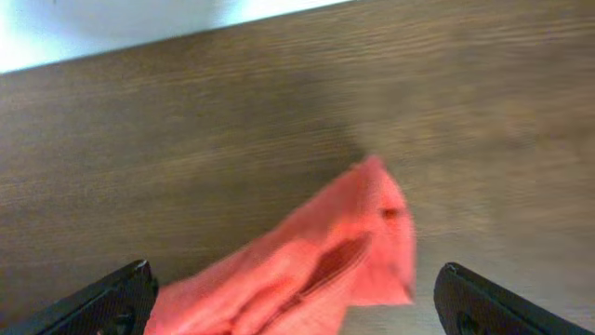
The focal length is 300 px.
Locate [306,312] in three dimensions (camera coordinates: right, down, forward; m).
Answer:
(0.006, 0.080, 0.166)

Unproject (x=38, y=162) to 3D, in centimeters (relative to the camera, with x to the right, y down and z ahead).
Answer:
(-18.8, -0.3, 21.9)

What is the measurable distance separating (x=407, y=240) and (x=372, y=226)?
0.021m

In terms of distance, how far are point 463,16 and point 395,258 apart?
0.146 meters

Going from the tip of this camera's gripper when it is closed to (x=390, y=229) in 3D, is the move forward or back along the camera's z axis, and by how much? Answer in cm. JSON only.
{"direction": "forward", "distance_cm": 6.9}

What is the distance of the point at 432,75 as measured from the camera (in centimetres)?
17.5

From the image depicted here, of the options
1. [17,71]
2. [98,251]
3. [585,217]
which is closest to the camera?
[585,217]

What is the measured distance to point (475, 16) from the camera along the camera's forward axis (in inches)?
6.91

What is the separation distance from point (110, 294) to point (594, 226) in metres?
0.211

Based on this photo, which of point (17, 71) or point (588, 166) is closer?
point (588, 166)

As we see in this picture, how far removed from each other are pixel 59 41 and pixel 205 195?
0.147 metres

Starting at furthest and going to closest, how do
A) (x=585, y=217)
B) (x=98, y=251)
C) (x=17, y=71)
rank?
(x=17, y=71), (x=98, y=251), (x=585, y=217)

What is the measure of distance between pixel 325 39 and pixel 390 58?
0.137ft

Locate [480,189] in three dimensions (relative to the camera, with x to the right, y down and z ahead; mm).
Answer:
(101, 12, 163)

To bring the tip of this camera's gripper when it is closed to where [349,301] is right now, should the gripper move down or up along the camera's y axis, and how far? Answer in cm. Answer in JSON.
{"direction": "down", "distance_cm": 4.0}

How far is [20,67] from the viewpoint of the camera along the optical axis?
0.230 metres

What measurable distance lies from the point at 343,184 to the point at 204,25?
0.140 metres

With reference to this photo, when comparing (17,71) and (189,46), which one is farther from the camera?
(17,71)

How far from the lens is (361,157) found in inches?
6.96

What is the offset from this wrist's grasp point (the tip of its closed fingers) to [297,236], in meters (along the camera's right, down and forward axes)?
(0.001, 0.005, 0.075)

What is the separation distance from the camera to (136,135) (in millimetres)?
207

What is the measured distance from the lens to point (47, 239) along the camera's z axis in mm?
209

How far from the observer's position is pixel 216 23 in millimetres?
200

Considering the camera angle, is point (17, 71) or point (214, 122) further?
point (17, 71)

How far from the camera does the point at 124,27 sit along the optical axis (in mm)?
195

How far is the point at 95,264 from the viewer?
0.199 m

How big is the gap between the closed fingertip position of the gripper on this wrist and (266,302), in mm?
88
